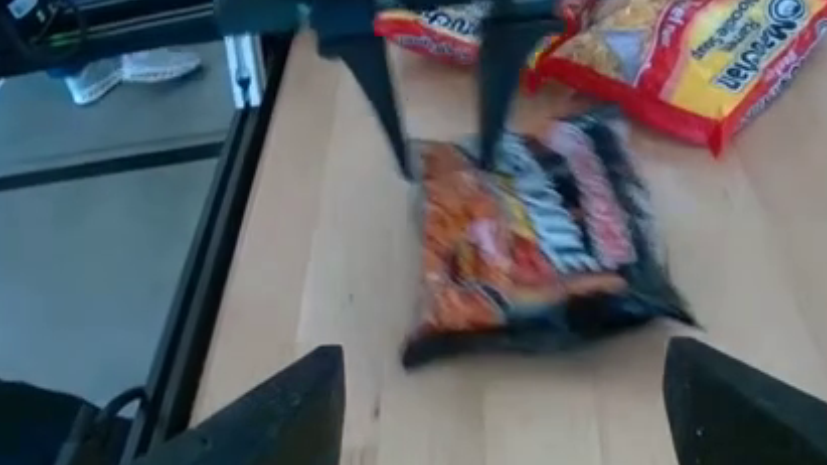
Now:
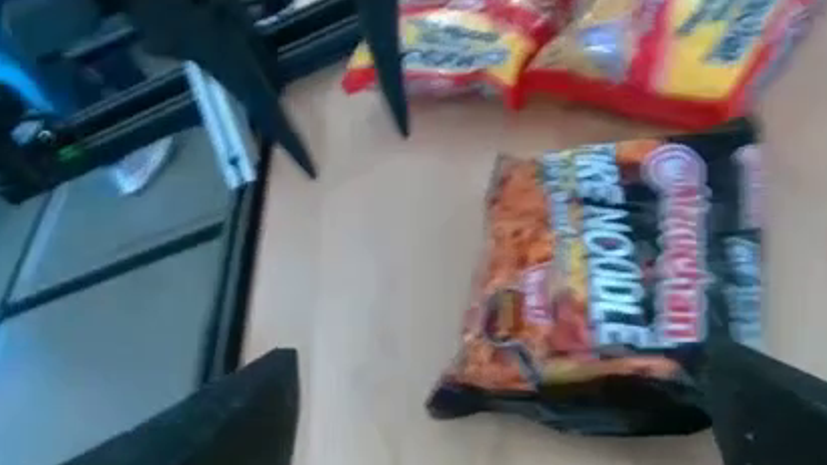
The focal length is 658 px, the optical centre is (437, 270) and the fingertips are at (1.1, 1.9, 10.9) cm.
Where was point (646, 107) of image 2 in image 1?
[651, 112]
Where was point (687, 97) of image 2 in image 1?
[690, 111]
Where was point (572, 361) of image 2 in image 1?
[536, 292]
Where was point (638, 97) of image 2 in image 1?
[646, 102]
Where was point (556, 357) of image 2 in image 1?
[522, 290]
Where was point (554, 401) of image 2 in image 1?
[521, 329]
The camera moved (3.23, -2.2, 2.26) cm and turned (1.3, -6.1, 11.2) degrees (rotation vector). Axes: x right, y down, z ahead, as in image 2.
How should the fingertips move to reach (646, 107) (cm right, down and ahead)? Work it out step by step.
Match in image 1: (651, 112)
Lens distortion: small
Corrected for the turn = (651, 112) rotated by (-1.3, 6.1, -11.2) degrees = (694, 75)
Shift in x = 694 − 646 = 48 px
Pixels from centre = 694 − 437 = 257 px
Depth = (focal length × move right − pixels from centre × move ahead) ÷ shift = (658 × 3.23 − 257 × 2.26) ÷ 48 = (2125.34 − 580.82) ÷ 48 = 1544.52 ÷ 48 = 32.2 cm
Right of the camera = (x − centre x) × depth ÷ focal length = (646 − 437) × 32.2 ÷ 658 = 10.2 cm
Down from the camera = (y − centre y) × depth ÷ focal length = (107 − 270) × 32.2 ÷ 658 = -8.0 cm
From the fingertips = (right, down, depth) − fingertips = (10.2, -8.0, 32.2) − (1.1, 1.9, 10.9) = (9.1, -9.9, 21.3) cm
Between the fingers? no
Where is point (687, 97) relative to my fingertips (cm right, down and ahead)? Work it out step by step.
Match in image 1: (690, 111)
Lens distortion: small
Corrected for the turn = (690, 111) rotated by (-1.3, 6.1, -11.2) degrees = (735, 65)
Shift in x = 735 − 687 = 48 px
Pixels from centre = 735 − 437 = 298 px
Depth = (focal length × move right − pixels from centre × move ahead) ÷ shift = (658 × 3.23 − 298 × 2.26) ÷ 48 = (2125.34 − 673.48) ÷ 48 = 1451.86 ÷ 48 = 30.2 cm
Right of the camera = (x − centre x) × depth ÷ focal length = (687 − 437) × 30.2 ÷ 658 = 11.5 cm
Down from the camera = (y − centre y) × depth ÷ focal length = (97 − 270) × 30.2 ÷ 658 = -7.9 cm
From the fingertips = (right, down, depth) − fingertips = (11.5, -7.9, 30.2) − (1.1, 1.9, 10.9) = (10.4, -9.8, 19.3) cm
Between the fingers? no
